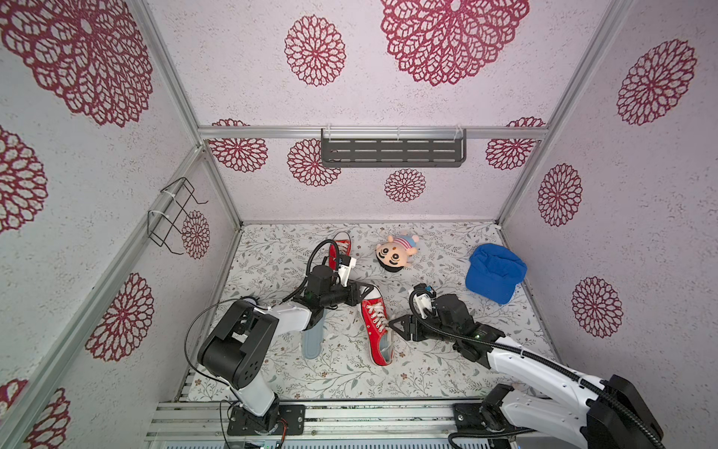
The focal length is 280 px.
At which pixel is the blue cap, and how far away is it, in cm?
(494, 273), 102.3 cm
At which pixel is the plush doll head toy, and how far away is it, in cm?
(392, 255), 101.7 cm
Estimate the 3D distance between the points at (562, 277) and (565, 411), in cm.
53.3
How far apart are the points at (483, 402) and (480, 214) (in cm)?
82.0
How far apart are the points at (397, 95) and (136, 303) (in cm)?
93.9
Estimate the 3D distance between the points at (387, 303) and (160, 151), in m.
0.84
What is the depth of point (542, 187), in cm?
102.6
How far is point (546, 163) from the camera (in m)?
1.00
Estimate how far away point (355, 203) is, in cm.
121.4
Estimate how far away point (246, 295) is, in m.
0.99
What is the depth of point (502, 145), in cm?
101.2
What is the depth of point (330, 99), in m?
0.88
